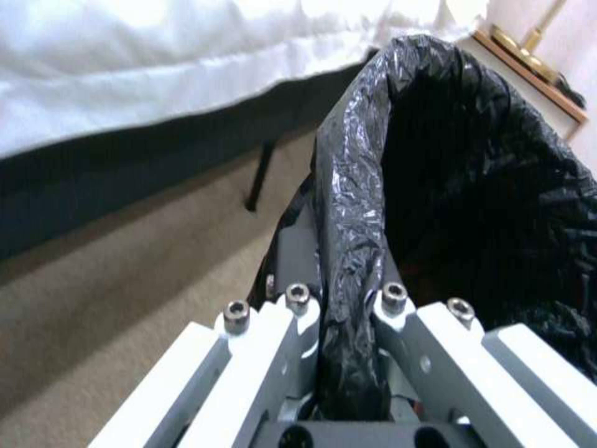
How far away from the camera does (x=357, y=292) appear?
0.313 ft

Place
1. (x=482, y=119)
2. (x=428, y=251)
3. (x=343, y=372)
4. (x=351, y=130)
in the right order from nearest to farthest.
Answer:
(x=343, y=372)
(x=351, y=130)
(x=482, y=119)
(x=428, y=251)

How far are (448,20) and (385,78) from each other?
0.714 metres

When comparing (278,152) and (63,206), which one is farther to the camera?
(278,152)

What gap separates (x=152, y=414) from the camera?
2.46 inches

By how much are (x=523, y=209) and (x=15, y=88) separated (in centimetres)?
30.3

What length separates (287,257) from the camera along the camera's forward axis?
0.108 metres

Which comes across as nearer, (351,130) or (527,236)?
(351,130)

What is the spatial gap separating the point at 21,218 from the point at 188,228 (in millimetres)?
369

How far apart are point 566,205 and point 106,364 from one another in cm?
52.8

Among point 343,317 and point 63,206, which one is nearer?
point 343,317

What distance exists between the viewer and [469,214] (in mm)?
201

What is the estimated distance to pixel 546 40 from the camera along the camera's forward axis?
1.088 meters

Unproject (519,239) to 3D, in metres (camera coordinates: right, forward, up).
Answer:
(0.142, 0.190, -0.008)

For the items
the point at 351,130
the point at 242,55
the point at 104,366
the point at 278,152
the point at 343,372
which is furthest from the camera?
the point at 278,152

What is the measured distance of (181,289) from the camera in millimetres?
545

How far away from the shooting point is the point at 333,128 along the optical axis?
129 millimetres

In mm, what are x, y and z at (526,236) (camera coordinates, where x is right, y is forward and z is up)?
(144, 188, -7)

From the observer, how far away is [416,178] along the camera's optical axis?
0.647 ft

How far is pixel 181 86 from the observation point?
0.248m

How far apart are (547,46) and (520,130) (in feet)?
4.184

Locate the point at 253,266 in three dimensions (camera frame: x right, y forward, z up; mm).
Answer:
(-92, 646, -70)

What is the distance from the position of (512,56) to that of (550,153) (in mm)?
901
